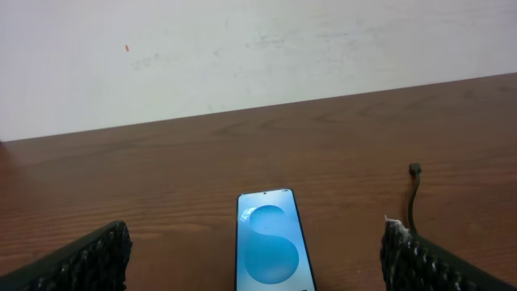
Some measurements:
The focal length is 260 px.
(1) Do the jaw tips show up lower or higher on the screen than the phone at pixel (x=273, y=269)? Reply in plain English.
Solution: In the photo, the jaw tips appear higher than the phone at pixel (x=273, y=269).
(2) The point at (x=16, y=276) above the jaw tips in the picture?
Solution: No.
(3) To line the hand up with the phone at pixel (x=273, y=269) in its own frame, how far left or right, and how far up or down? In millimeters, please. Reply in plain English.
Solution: The sideways and vertical offset from the gripper's axis to the phone at pixel (x=273, y=269) is 13 millimeters right and 148 millimeters down.
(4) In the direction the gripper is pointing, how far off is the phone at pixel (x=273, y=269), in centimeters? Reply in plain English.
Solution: In the gripper's forward direction, the gap from the tips to the phone at pixel (x=273, y=269) measures 10.5 centimeters.
